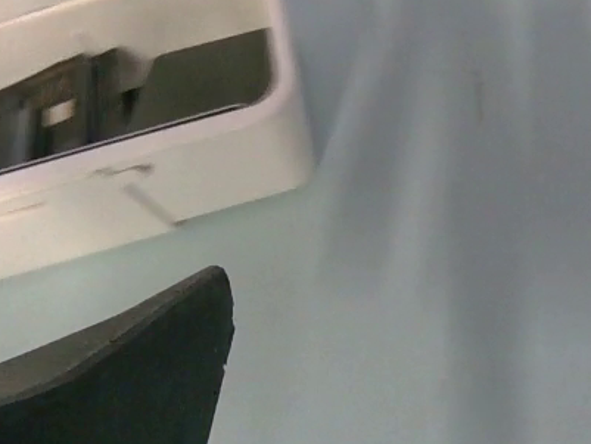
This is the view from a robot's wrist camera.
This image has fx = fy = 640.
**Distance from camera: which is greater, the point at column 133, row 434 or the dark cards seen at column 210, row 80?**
dark cards seen at column 210, row 80

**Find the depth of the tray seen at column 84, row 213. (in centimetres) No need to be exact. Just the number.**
24

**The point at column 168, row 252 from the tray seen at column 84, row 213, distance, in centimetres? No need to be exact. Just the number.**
3

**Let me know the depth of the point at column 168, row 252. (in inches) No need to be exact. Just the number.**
10

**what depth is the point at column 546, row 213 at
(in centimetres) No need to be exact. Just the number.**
21

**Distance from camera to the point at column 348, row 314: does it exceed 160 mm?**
Yes

